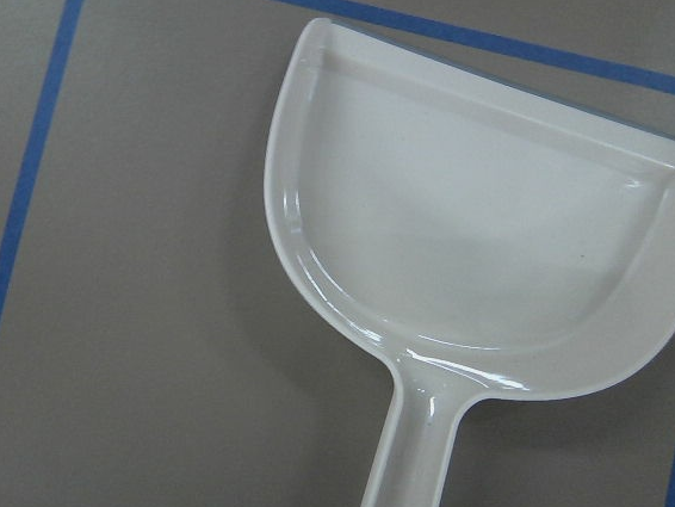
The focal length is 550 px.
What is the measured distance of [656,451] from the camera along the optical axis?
308 mm

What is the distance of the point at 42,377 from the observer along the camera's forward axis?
30.2 centimetres

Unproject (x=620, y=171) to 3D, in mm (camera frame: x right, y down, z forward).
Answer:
(159, -46, 317)

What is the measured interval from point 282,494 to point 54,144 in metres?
0.233

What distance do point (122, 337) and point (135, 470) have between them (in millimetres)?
74

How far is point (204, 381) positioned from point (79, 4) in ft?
0.744

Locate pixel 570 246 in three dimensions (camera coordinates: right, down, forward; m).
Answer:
(0.130, -0.004, 0.314)

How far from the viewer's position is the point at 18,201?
307 millimetres

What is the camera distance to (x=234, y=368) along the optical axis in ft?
1.001

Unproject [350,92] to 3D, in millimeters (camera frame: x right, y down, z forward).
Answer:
(7, -91, 315)

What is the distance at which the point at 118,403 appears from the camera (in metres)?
0.302

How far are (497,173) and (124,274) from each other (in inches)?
8.54

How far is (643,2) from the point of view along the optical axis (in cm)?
32.3

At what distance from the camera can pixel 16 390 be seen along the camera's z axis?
0.301 meters

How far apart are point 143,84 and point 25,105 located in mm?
68

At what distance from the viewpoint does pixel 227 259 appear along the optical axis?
0.309 metres

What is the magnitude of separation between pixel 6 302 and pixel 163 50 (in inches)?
6.58

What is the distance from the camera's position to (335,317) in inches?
11.74
